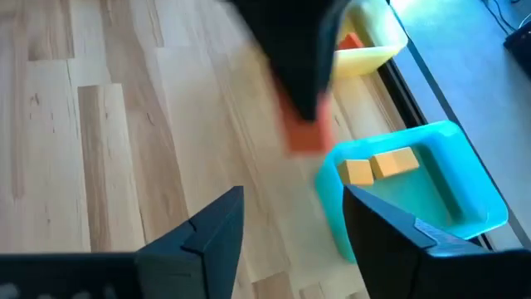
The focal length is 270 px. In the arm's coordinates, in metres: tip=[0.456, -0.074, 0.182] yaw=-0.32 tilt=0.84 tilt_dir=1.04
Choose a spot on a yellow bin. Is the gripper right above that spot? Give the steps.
Yellow bin: at (371, 21)
Where the gripper would land: (240, 247)
Gap right in the picture ≈ 0.180 m
Gap up in the picture ≈ 0.330 m
Picture right, in the arm's axes = (cos(yaw), sin(yaw)) = (cos(-0.32), sin(-0.32)) = (0.949, -0.315)
Picture up, in the arm's axes = (-sin(yaw), cos(yaw)) = (0.315, 0.949)
Move = gap right × picture right + gap up × picture up = 0.180 × (0.949, -0.315) + 0.330 × (0.315, 0.949) = (0.275, 0.256) m
Goal = tip + move = (0.456, -0.074) + (0.275, 0.256) = (0.731, 0.182) m
Distance to move = √(0.275² + 0.256²) = 0.376 m
Lined up (within 0.02 m)? 0.376 ≥ 0.02, so no
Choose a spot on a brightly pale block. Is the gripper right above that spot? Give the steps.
Brightly pale block: at (393, 162)
Where the gripper would land: (240, 247)
Gap right in the picture ≈ 0.188 m
Gap up in the picture ≈ 0.106 m
Picture right, in the arm's axes = (cos(yaw), sin(yaw)) = (cos(-0.32), sin(-0.32)) = (0.949, -0.315)
Picture up, in the arm's axes = (-sin(yaw), cos(yaw)) = (0.315, 0.949)
Move = gap right × picture right + gap up × picture up = 0.188 × (0.949, -0.315) + 0.106 × (0.315, 0.949) = (0.212, 0.041) m
Goal = tip + move = (0.456, -0.074) + (0.212, 0.041) = (0.668, -0.033) m
Distance to move = √(0.212² + 0.041²) = 0.216 m
Lined up (within 0.02 m)? 0.216 ≥ 0.02, so no
